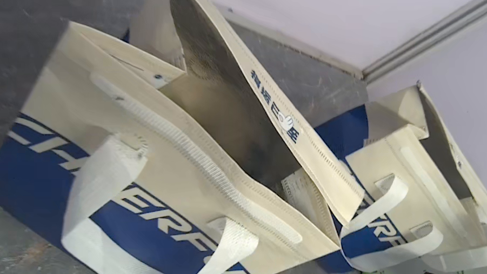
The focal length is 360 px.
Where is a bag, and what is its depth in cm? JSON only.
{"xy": [112, 173], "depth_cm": 20.9}
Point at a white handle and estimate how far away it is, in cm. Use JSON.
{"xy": [375, 261], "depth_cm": 49.9}
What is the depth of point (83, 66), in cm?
17.6
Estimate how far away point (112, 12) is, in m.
0.490
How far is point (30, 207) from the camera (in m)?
0.304
